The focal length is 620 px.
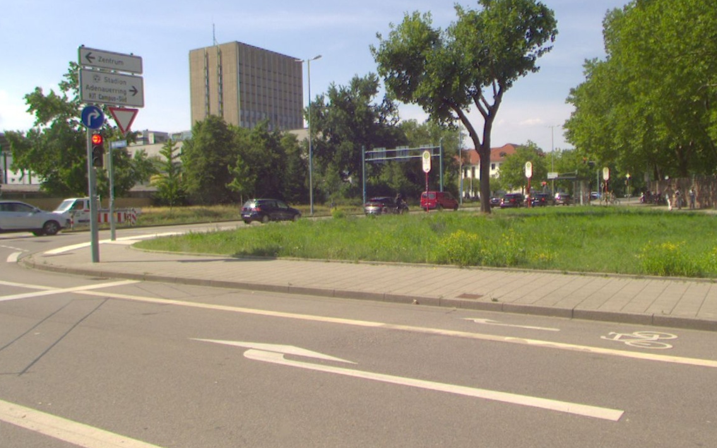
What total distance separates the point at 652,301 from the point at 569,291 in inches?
49.0

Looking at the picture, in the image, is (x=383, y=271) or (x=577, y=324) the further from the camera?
(x=383, y=271)

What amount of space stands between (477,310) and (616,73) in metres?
37.6

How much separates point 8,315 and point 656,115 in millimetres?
37181

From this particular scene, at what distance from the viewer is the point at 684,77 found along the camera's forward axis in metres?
32.9

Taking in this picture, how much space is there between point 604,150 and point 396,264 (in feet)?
153

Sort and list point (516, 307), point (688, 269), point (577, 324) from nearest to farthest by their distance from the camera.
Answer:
point (577, 324) → point (516, 307) → point (688, 269)

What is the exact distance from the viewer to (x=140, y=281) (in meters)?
13.1

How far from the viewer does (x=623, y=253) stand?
13.1 m

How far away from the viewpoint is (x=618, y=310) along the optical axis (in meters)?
8.15

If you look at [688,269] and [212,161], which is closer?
[688,269]

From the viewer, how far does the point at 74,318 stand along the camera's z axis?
28.7 feet

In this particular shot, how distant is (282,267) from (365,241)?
3782 mm

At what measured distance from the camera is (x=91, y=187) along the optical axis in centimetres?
5562

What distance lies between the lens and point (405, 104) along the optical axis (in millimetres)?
29866

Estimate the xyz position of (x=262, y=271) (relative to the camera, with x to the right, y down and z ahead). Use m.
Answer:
(-2.01, 0.95, 13.10)

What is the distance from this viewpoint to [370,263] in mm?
13614

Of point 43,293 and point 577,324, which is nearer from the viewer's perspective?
point 577,324

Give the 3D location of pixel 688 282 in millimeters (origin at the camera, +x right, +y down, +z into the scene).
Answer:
(5454, 920, 10079)

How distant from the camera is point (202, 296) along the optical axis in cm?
1083

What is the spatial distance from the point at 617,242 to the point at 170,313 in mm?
11188

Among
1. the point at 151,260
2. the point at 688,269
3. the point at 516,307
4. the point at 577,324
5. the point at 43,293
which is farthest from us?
the point at 151,260

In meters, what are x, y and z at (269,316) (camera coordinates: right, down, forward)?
(-1.24, 1.23, 8.73)
